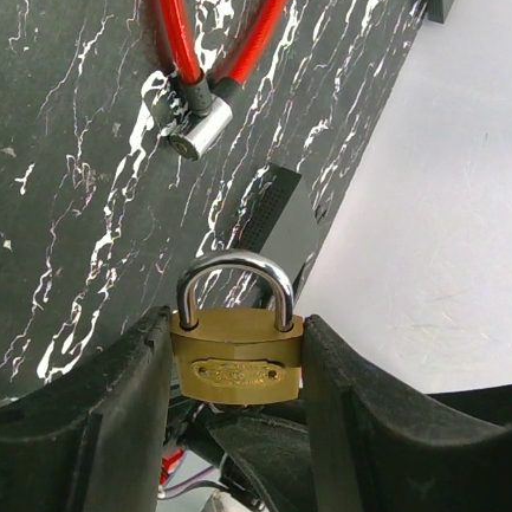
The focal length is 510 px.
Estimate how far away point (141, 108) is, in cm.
30.0
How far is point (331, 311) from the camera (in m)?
0.822
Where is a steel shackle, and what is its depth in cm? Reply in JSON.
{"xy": [244, 260], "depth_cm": 12.7}
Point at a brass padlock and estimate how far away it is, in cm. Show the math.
Location: (237, 347)
Endpoints: (172, 326), (302, 326)
Size in pixels = 302 - 172 = 130 px
True size ≈ 3.6 cm
Depth = focal length × true size / size in pixels = 510 × 3.6 / 130 = 14.1 cm
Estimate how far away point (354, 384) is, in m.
0.091
